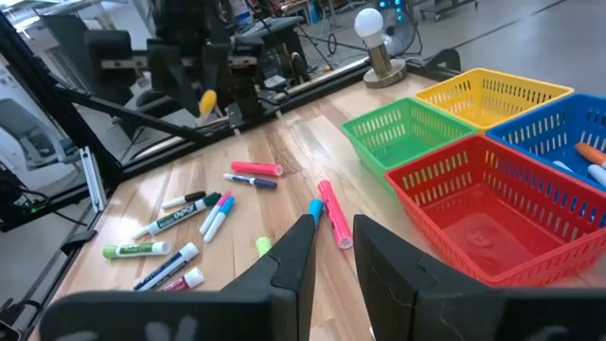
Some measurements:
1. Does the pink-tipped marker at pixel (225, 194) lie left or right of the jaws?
The answer is left.
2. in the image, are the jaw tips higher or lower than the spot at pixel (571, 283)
The jaw tips are higher in the image.
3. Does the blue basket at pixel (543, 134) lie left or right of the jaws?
The answer is right.
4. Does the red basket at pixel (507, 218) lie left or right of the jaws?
The answer is right.
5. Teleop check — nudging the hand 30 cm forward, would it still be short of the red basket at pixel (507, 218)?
No
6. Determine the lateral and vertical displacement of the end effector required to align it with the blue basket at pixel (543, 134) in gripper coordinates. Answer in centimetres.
Move 25 cm right and 2 cm down.
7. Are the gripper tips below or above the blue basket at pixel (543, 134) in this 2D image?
The gripper tips appear below the blue basket at pixel (543, 134) in the 2D image.
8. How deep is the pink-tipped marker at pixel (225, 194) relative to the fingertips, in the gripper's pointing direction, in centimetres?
About 35 cm, forward only.
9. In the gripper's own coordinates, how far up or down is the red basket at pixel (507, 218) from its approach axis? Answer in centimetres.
Go 9 cm down.
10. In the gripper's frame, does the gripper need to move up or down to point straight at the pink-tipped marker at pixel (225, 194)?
Go down.
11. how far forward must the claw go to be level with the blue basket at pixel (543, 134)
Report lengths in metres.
It's 0.23 m.
